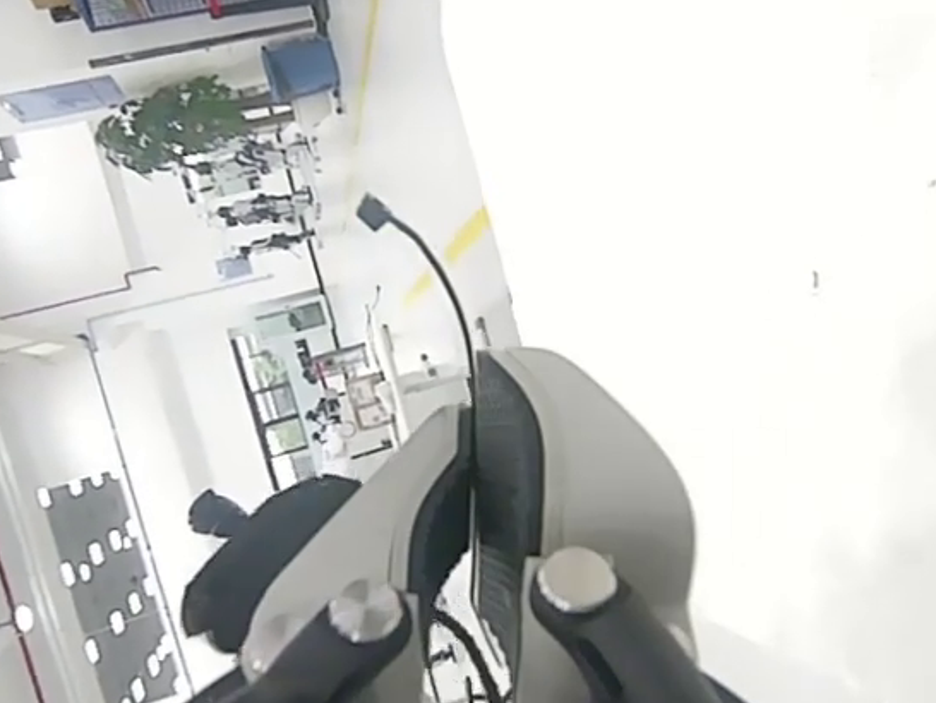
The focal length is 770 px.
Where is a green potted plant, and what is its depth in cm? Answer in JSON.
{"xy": [192, 119], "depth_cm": 586.1}
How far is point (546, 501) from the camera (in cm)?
10.5
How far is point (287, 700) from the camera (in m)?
0.079
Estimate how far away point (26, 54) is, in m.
5.033
